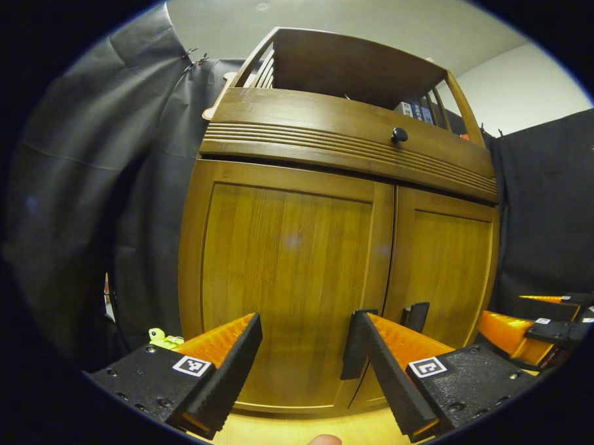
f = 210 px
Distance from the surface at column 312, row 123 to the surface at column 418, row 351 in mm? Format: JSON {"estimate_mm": 302}
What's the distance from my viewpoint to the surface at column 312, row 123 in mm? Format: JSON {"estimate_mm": 261}
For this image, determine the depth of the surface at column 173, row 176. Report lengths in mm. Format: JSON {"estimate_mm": 560}
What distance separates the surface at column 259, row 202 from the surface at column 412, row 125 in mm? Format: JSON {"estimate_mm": 290}
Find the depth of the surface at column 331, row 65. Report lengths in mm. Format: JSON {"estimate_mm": 499}
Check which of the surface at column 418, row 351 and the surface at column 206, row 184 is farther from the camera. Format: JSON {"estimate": "surface at column 206, row 184"}
